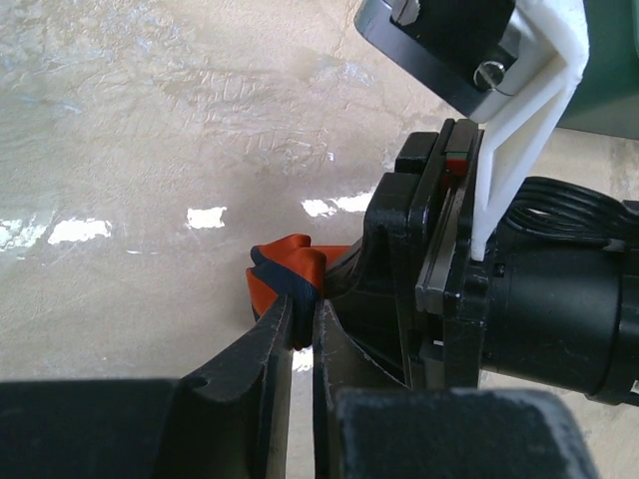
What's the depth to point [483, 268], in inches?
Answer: 3.8 in.
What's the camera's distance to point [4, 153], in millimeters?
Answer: 175 mm.
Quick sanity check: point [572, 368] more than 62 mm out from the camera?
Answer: Yes.
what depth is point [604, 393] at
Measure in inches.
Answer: 4.3 in.
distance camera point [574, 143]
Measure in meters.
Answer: 0.307 m.
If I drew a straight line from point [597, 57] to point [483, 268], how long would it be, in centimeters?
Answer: 22.1 cm.
